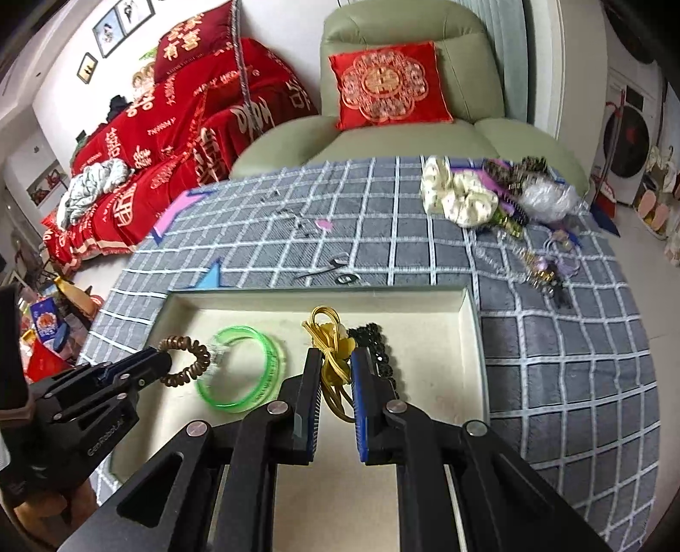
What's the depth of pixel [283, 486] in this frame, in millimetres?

137 millimetres

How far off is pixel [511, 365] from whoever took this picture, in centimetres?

16.4 centimetres

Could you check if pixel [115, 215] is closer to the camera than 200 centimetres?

yes

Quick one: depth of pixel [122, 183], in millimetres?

1285 millimetres

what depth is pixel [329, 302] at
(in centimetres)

21.3 centimetres

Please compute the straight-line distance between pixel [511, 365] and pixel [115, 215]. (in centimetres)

171.7 centimetres

